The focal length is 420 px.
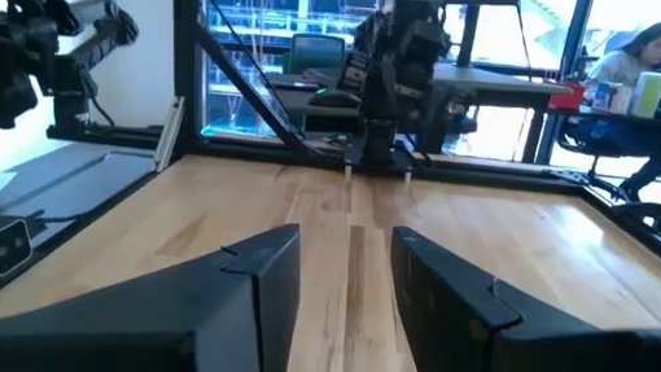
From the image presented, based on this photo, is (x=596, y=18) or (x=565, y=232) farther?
(x=596, y=18)

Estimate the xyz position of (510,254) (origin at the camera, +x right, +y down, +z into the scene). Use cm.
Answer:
(22.4, 8.6, 54.1)

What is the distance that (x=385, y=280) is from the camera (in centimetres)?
45.7

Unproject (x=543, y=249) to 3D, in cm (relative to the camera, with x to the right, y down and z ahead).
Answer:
(27.8, 8.3, 56.6)

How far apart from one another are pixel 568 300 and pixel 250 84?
56.9 cm

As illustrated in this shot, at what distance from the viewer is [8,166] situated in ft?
8.738

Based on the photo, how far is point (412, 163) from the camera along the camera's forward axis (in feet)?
2.566

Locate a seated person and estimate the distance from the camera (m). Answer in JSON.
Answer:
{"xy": [643, 56], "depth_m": 2.299}

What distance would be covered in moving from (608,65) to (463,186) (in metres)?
2.168

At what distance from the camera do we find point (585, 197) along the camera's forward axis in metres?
0.759

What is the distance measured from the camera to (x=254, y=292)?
0.070 metres

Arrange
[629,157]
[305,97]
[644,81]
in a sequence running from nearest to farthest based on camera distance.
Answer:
[305,97] < [644,81] < [629,157]

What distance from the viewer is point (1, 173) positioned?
262.7 centimetres

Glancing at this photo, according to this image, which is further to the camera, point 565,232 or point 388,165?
point 388,165

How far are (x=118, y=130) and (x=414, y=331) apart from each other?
0.838 meters

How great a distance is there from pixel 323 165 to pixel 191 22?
33.7 cm

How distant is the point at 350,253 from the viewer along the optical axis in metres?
0.502

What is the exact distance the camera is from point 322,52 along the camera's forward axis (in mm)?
3257
